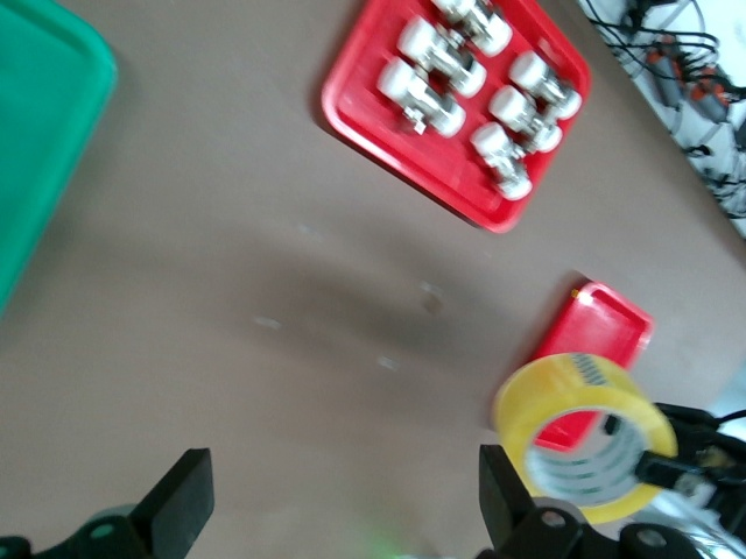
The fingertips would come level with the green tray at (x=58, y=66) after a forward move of 25.4 cm.
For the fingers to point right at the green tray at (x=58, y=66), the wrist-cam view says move up.
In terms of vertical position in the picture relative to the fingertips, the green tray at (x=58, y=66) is further up.
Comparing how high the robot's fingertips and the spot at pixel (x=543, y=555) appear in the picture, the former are higher.
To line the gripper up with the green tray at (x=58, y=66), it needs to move 27.2 cm left.
